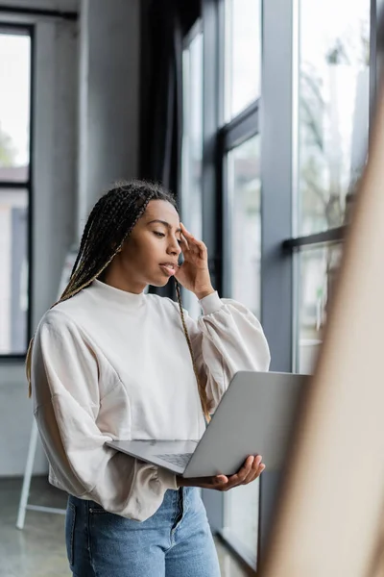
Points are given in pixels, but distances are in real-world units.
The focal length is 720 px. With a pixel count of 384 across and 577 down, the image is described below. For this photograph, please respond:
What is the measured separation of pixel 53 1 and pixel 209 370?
4.36 m

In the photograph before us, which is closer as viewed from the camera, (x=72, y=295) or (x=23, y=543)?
(x=72, y=295)

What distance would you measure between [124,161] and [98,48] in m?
0.73

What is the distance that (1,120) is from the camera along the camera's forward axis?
512 centimetres

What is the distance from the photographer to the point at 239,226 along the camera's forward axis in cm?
349

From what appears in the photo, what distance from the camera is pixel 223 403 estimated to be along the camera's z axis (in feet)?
3.28

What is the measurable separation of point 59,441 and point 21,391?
3928mm

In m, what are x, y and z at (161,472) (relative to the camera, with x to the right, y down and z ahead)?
(-0.05, 0.30, 1.18)

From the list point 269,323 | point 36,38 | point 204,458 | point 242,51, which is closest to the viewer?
point 204,458

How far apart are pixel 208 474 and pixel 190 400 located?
0.29m

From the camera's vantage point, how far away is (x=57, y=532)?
12.0 ft

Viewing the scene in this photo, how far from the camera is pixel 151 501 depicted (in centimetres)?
119

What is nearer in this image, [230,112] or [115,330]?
[115,330]

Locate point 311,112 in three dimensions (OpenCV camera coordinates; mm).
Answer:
(443, -649, 2660)

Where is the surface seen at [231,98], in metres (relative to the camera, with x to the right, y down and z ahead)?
(0.20, -0.95, 3.59)

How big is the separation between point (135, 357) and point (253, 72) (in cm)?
225

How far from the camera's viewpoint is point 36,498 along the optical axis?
4.33 meters

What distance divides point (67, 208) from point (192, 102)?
4.72 feet

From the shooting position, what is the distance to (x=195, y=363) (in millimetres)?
1450

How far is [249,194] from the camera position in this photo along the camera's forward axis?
132 inches

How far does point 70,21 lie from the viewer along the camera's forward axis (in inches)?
199

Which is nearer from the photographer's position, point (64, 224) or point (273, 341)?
point (273, 341)

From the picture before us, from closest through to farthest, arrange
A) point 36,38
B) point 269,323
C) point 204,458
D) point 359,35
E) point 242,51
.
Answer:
point 204,458 → point 359,35 → point 269,323 → point 242,51 → point 36,38
